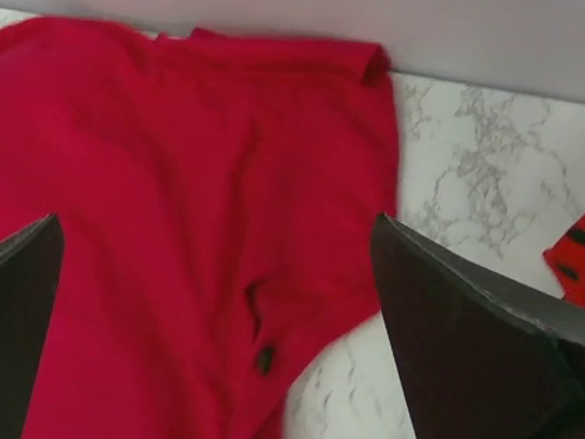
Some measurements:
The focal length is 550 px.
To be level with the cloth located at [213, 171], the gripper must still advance 18 cm.
